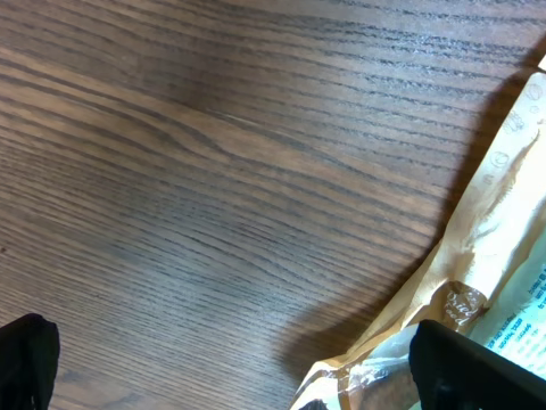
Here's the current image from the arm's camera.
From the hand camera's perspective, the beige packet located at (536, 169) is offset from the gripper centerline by 2.8 centimetres up.
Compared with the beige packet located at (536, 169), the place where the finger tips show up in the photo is lower.
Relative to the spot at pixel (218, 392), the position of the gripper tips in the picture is higher.
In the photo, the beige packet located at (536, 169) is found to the right of the gripper.
